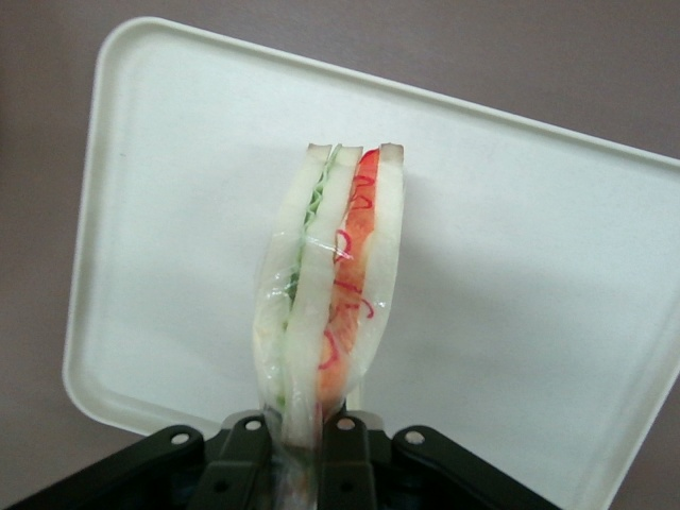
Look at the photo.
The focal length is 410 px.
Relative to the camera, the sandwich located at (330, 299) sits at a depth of 15.5 cm.
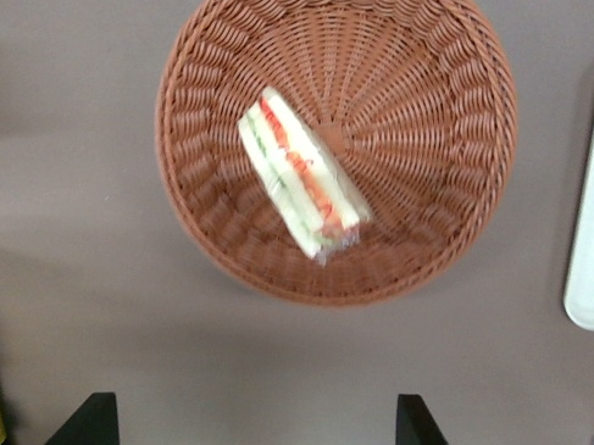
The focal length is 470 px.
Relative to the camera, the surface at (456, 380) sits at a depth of 50.6 cm.
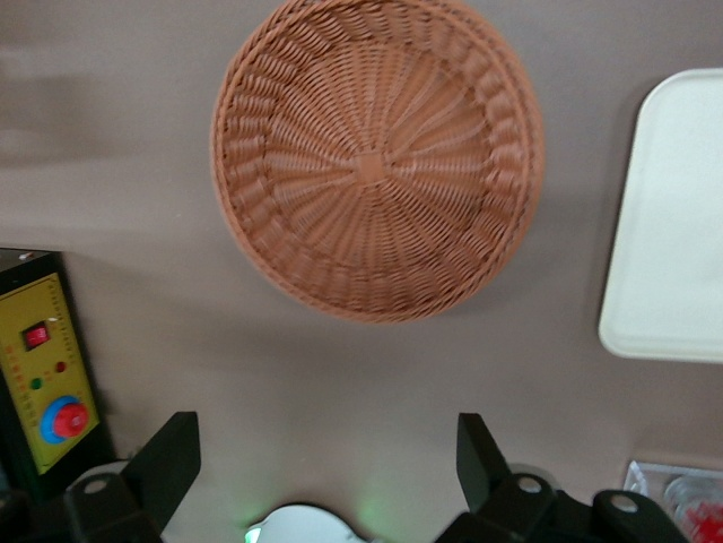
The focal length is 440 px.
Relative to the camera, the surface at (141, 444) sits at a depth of 64.2 cm.
